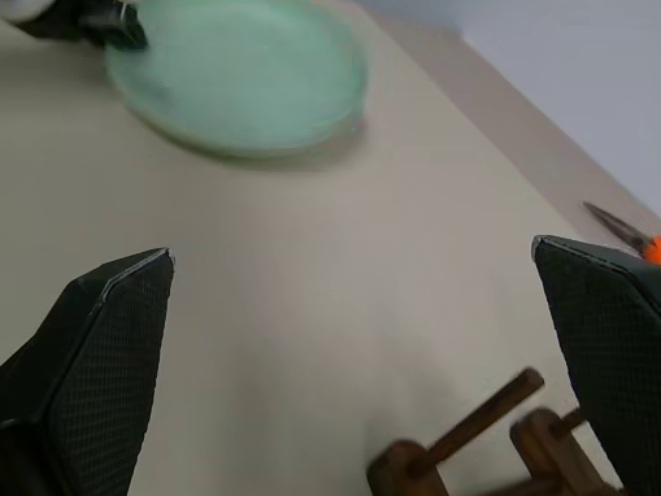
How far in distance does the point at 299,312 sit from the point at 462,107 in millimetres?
406

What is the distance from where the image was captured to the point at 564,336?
93mm

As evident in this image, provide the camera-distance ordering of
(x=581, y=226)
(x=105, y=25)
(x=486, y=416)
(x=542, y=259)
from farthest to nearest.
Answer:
(x=581, y=226), (x=105, y=25), (x=486, y=416), (x=542, y=259)

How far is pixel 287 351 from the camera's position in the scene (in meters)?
0.25

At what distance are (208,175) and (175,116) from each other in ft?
0.17

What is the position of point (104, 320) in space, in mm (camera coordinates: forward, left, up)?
(69, 31, -10)

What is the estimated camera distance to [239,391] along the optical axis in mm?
226

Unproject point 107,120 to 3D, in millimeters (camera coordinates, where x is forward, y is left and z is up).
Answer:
(309, 139, 80)

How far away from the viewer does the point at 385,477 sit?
8.53 inches

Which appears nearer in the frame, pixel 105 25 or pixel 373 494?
pixel 373 494

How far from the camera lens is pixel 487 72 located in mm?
729

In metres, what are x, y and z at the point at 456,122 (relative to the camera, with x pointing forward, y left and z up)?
(0.550, -0.134, 0.134)

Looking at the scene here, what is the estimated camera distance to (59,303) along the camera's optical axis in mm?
70

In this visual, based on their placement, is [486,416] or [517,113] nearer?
[486,416]

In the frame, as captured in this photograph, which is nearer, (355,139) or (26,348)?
(26,348)

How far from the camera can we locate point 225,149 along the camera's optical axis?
33.8 cm

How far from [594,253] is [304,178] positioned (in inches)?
11.11

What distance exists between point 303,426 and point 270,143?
201mm

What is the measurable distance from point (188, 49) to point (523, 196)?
0.33 metres

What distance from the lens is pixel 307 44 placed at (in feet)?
1.57

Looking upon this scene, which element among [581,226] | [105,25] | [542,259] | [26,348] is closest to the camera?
[26,348]

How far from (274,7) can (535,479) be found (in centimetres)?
44.5

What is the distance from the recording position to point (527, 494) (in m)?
0.25
